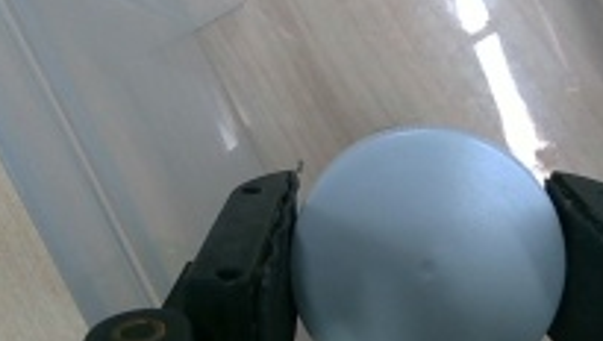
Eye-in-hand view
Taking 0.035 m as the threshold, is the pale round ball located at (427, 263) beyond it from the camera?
Yes
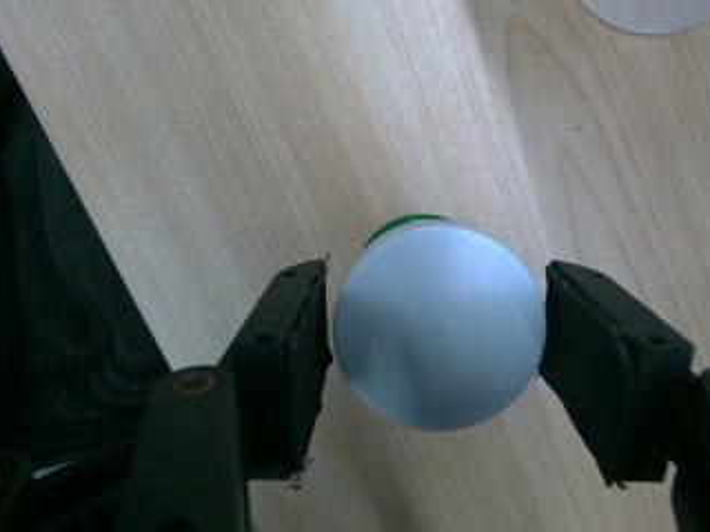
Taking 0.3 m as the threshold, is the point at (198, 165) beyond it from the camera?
No
